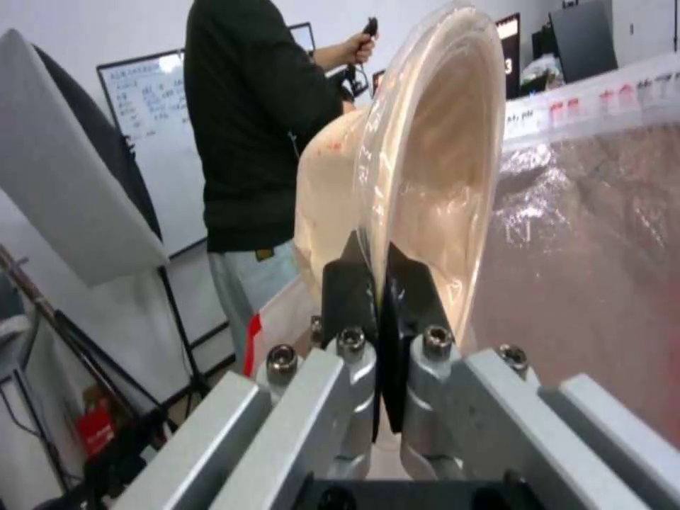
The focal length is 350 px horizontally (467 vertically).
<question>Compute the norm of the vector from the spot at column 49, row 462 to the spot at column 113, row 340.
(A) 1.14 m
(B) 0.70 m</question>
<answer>(A)</answer>
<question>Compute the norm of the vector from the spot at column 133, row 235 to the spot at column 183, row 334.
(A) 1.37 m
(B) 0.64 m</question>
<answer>(B)</answer>
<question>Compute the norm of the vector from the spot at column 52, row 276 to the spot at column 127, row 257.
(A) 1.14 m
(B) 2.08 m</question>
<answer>(A)</answer>
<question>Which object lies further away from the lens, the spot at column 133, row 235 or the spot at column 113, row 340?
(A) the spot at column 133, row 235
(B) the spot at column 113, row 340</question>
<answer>(B)</answer>
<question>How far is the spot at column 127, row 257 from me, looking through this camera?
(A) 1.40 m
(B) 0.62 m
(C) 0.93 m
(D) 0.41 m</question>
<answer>(A)</answer>
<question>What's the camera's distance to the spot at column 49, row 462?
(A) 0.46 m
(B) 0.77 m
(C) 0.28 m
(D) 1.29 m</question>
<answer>(D)</answer>
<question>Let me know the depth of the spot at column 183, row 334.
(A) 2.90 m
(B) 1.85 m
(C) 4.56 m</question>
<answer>(B)</answer>
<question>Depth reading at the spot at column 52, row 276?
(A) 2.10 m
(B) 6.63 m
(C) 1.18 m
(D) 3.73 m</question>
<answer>(A)</answer>
